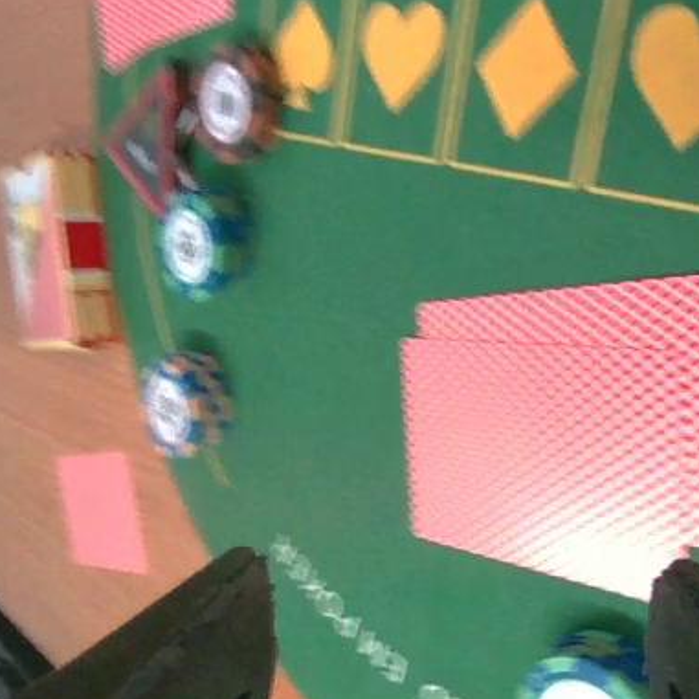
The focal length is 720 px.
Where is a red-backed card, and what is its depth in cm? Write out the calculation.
Location: (542, 461)
Endpoints: (537, 570), (547, 345)
Size in pixels = sqrt((547 - 537)^2 + (570 - 345)^2) = 225 px
Actual size: about 6.3 cm
Depth = focal length * actual size / size in pixels = 720 * 6.3 / 225 = 20.2 cm
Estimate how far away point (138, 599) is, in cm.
36.6
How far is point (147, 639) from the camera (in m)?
0.065
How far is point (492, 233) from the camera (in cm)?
19.6
